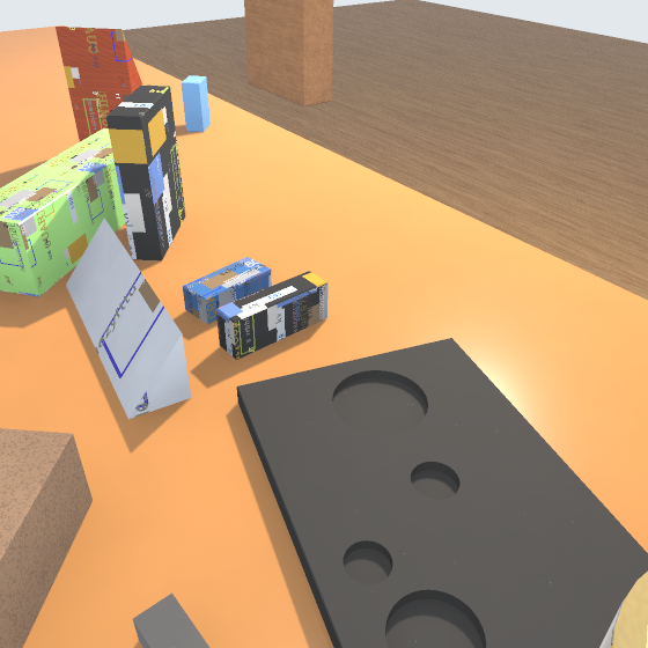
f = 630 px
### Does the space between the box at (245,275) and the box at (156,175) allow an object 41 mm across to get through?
yes

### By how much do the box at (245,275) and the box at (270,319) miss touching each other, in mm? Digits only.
22

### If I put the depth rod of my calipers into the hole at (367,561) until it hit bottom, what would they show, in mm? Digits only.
5

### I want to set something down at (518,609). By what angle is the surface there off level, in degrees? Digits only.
0

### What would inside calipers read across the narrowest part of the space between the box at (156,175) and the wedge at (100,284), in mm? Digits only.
19

